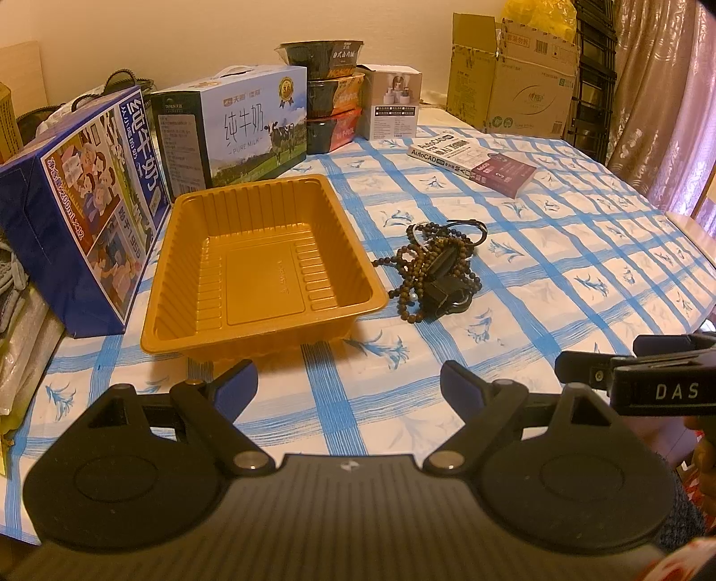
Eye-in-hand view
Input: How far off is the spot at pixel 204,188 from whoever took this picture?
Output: I'd say 45.7 centimeters.
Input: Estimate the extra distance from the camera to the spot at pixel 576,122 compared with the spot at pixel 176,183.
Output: The spot at pixel 576,122 sits 87.6 centimeters further back.
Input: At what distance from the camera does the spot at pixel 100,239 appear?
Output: The camera is 28.0 centimeters from the spot at pixel 100,239.
